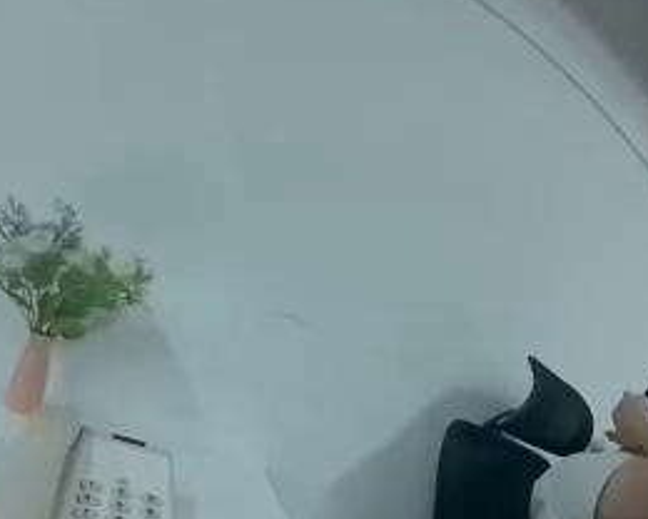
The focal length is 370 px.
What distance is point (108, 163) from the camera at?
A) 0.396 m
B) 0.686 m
B

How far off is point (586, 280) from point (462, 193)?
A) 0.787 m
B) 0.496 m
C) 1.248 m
B

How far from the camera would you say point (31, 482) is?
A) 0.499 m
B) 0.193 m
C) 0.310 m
B

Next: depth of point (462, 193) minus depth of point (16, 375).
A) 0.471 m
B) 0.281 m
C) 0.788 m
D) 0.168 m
A

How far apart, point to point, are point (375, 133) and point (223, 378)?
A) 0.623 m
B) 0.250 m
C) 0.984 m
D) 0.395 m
A

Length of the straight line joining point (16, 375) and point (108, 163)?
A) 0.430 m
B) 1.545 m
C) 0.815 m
A

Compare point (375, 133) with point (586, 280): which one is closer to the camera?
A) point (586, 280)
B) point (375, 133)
B

